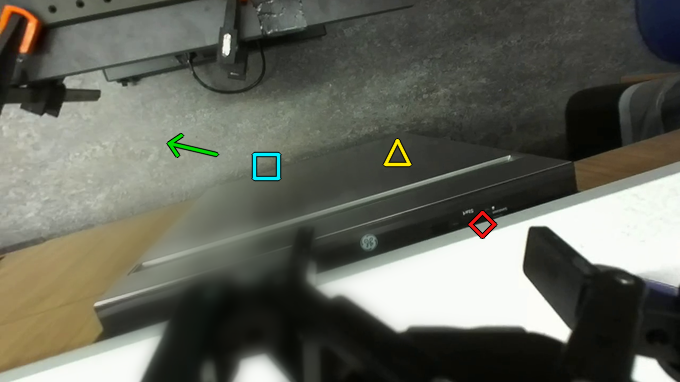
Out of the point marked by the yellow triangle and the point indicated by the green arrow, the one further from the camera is the point indicated by the green arrow.
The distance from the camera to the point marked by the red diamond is forty-three centimetres.
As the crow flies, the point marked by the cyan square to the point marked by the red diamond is eighty-four centimetres.
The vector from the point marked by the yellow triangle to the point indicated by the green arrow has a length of sixty-eight centimetres.
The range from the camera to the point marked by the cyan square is one hundred seventeen centimetres.
